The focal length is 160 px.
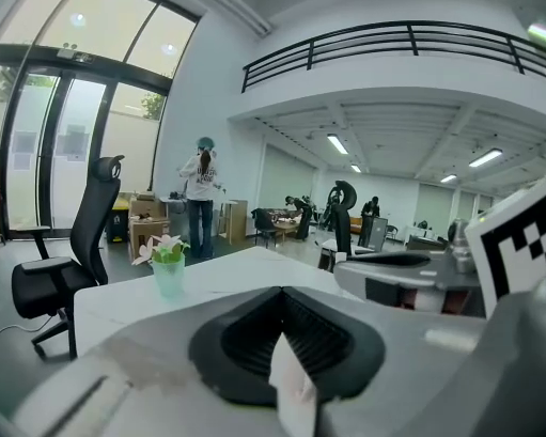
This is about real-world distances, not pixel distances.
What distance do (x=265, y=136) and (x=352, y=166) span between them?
273.8cm

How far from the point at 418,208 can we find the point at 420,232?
0.810m

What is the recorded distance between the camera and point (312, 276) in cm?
58.3

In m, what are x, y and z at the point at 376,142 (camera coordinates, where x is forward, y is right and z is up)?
(3.131, 2.437, 1.745)

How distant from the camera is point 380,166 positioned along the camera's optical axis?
436.2cm

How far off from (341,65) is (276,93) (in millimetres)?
1025

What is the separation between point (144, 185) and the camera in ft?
7.323

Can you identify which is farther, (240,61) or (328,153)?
(328,153)

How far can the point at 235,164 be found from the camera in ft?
10.403

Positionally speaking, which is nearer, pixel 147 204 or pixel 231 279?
pixel 231 279

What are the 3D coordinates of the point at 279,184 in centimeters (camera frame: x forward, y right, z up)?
(441.6, 17.9, 95.3)

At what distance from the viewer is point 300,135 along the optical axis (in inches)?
148.59

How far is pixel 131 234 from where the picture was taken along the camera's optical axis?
1.605 metres

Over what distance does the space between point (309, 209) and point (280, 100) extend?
8.687 ft

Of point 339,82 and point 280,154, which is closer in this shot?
point 339,82

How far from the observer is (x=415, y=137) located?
2310 millimetres

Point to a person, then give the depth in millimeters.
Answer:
(202,193), 2004 millimeters

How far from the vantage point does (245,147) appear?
10.632ft
